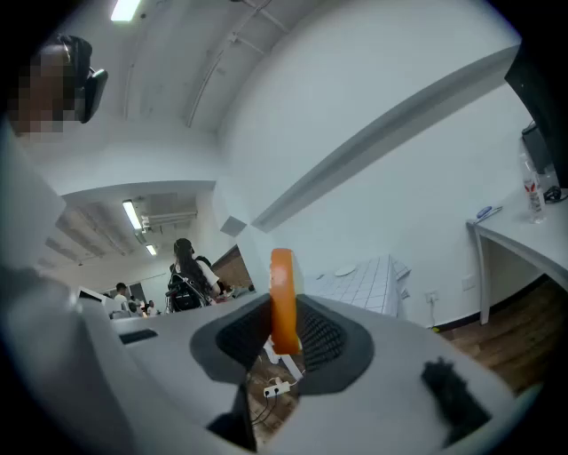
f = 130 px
What's the range from the camera to the spot at (338,215) in millimeters? Just the number.
810
Is the spot at (232,114) farther from the camera than the spot at (160,241), or is it the other way around?
spot at (160,241)
Less than 700mm from the camera: is that where the spot at (278,228) is?
no
Give the depth of the spot at (296,297) relative to the camera. [millimeters] Just the number.
104
Need the camera-distance difference: the spot at (297,243) minus the spot at (368,254). [millimeters] Just the number.
349
Please estimate how far the spot at (278,228) lies from the spot at (160,241). [millimeters] Just the number.
4139
I'm wondering how far the spot at (338,215) is from the spot at (297,243). [millimeters] Just the number.
408
